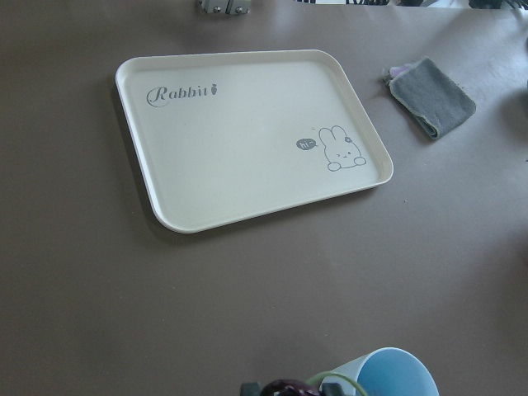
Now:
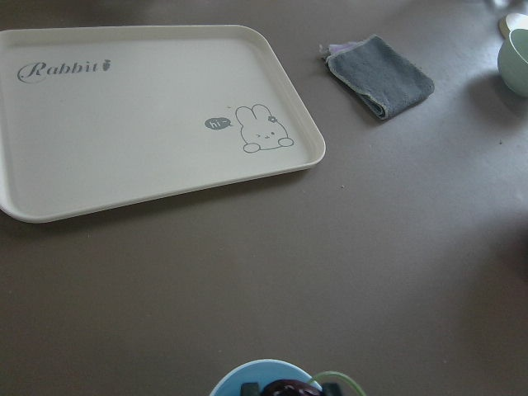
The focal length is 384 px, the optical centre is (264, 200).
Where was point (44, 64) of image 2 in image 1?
[165, 89]
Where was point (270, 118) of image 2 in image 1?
[346, 139]
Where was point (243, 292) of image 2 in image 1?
[339, 289]
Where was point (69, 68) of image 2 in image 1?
[185, 92]
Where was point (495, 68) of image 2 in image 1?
[524, 88]
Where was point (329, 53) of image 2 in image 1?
[390, 76]
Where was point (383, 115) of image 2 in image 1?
[435, 135]
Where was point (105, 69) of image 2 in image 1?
[213, 93]
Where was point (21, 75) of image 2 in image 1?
[150, 99]
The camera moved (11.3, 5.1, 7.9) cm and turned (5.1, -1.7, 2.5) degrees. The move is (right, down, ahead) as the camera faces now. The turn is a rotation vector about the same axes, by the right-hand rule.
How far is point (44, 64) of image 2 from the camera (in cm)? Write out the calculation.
In image 1: (165, 89)
Lens distortion: small
Corrected for the turn = (165, 89) rotated by (-5.1, 1.7, -2.5) degrees = (175, 130)
Disparity in x = 175 - 44 = 131 px
Pixels from centre = 175 - 264 = -89 px
Depth = (focal length * move right - pixels from centre * move ahead) / disparity = (384 * 11.3 - (-89) * 7.9) / 131 = (4339.2 - (-703.1)) / 131 = 5042.3 / 131 = 38.5 cm
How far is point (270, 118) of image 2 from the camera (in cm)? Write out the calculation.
In image 1: (346, 139)
Lens distortion: small
Corrected for the turn = (346, 139) rotated by (-5.1, 1.7, -2.5) degrees = (355, 170)
Disparity in x = 355 - 270 = 85 px
Pixels from centre = 355 - 264 = 91 px
Depth = (focal length * move right - pixels from centre * move ahead) / disparity = (384 * 11.3 - 91 * 7.9) / 85 = (4339.2 - 718.9) / 85 = 3620.3 / 85 = 42.6 cm
